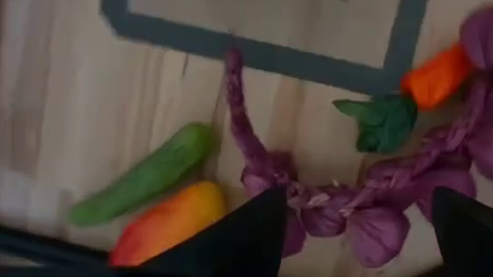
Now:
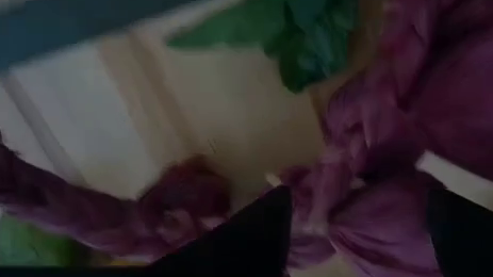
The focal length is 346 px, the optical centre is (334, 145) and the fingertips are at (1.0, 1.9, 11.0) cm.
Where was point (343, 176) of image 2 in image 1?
[371, 194]
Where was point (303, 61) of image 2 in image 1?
[370, 139]
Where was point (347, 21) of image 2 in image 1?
[403, 136]
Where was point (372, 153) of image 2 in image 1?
[390, 191]
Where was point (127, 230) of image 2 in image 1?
[264, 166]
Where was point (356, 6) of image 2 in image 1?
[409, 132]
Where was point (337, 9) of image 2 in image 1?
[402, 129]
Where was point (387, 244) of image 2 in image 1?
[378, 230]
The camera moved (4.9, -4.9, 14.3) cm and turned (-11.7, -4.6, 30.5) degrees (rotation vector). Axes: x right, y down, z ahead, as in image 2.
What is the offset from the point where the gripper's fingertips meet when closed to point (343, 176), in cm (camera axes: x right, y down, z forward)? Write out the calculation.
Match in image 1: (371, 194)
Lens distortion: small
With the camera's turn undone = (371, 194) rotated by (11.7, 4.6, -30.5) degrees = (400, 93)
Shift in y = 93 - 176 = -83 px
Pixels from centre = 93 - 145 = -52 px
Depth = (focal length * move down - pixels from centre * move ahead) / shift = (346 * (-4.9) - (-52) * 14.3) / (-83) = (-1695.4 - (-743.6)) / (-83) = -951.8 / (-83) = 11.5 cm
Right of the camera = (x - centre x) * depth / focal length = (343 - 334) * 11.5 / 346 = 0.3 cm
Down from the camera = (y - centre y) * depth / focal length = (176 - 145) * 11.5 / 346 = 1.0 cm
From the fingertips = (right, down, depth) - fingertips = (0.3, 1.0, 11.5) - (1.0, 1.9, 11.0) = (-0.7, -0.9, 0.5) cm
Between the fingers? maybe
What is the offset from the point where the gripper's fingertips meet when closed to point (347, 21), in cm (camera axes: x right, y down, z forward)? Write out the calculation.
Match in image 1: (403, 136)
Lens distortion: small
With the camera's turn undone = (403, 136) rotated by (11.7, 4.6, -30.5) degrees = (400, 23)
Shift in x = 400 - 347 = 53 px
Pixels from centre = 400 - 334 = 66 px
Depth = (focal length * move right - pixels from centre * move ahead) / shift = (346 * 4.9 - 66 * 14.3) / 53 = (1695.4 - 943.8) / 53 = 751.6 / 53 = 14.2 cm
Right of the camera = (x - centre x) * depth / focal length = (347 - 334) * 14.2 / 346 = 0.5 cm
Down from the camera = (y - centre y) * depth / focal length = (21 - 145) * 14.2 / 346 = -5.1 cm
From the fingertips = (right, down, depth) - fingertips = (0.5, -5.1, 14.2) - (1.0, 1.9, 11.0) = (-0.5, -7.0, 3.2) cm
Between the fingers? no
